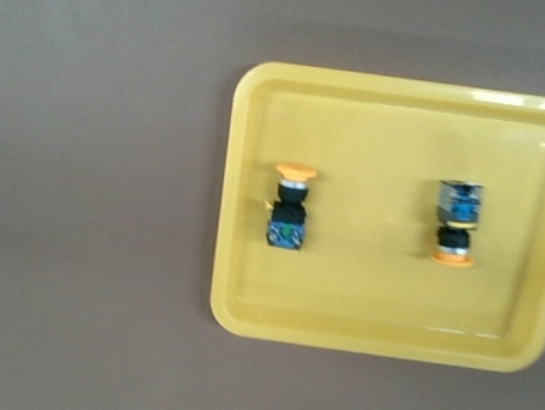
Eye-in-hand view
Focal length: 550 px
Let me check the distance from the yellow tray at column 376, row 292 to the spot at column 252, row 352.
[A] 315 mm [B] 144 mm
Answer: B
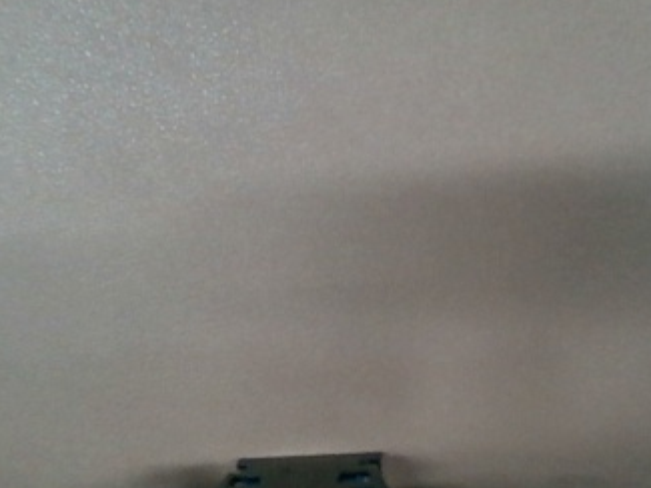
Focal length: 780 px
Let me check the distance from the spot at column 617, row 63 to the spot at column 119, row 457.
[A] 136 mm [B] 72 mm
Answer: A
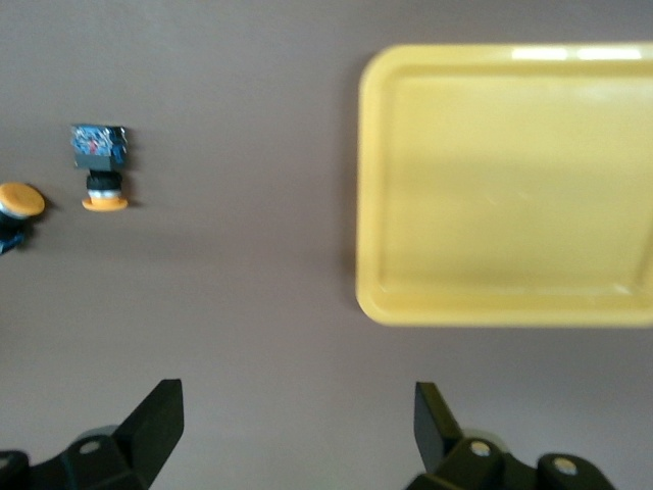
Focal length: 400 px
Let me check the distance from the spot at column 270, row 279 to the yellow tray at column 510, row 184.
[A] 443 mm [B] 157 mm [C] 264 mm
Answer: C
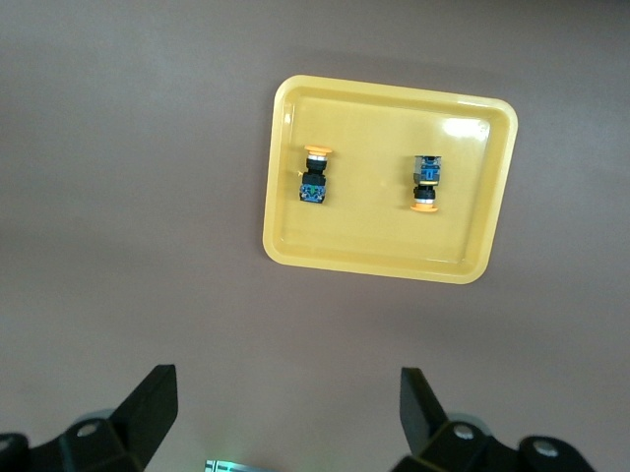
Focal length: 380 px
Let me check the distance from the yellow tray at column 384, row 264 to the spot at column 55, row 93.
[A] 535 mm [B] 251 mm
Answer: A
